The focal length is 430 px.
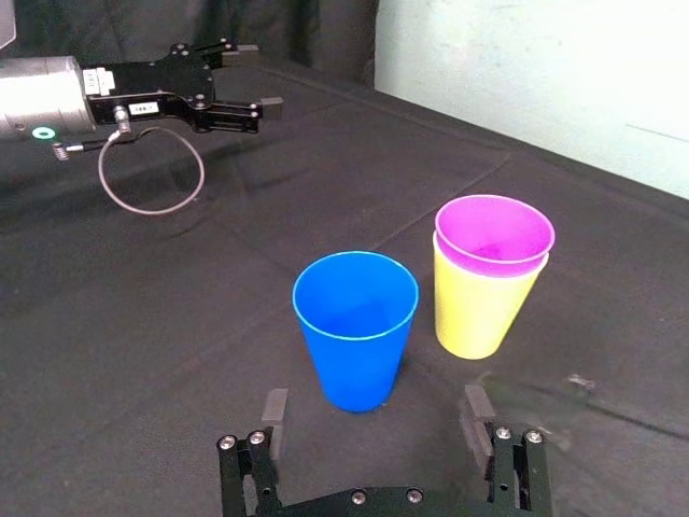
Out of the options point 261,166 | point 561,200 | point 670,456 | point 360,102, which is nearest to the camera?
point 670,456

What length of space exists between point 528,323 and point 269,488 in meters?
0.230

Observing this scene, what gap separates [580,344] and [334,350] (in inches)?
7.34

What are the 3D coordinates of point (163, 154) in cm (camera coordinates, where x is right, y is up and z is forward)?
(-22.7, 13.5, 51.6)

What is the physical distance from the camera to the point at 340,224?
15.74 inches

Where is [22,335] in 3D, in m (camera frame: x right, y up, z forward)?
(-0.239, -0.051, 0.308)

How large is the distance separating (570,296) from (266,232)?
26.1cm

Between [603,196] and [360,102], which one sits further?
[360,102]

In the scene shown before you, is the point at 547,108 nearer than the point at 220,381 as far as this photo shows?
No

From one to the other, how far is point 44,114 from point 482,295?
0.331m

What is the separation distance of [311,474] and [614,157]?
710 millimetres

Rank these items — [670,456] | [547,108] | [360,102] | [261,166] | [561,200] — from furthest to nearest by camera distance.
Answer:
[547,108], [360,102], [261,166], [561,200], [670,456]

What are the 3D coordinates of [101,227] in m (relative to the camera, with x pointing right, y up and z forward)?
(-0.238, 0.036, 0.406)

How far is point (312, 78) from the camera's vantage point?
27.83 inches

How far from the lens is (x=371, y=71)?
848mm

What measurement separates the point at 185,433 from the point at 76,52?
2.299ft

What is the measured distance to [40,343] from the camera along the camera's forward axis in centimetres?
30.2

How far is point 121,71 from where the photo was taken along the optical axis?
0.336 m

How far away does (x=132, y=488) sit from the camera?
226 millimetres

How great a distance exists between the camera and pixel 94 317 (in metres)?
0.320

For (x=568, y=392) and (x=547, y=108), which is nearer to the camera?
(x=568, y=392)

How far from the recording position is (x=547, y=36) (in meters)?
0.685

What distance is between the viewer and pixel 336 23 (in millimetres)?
801
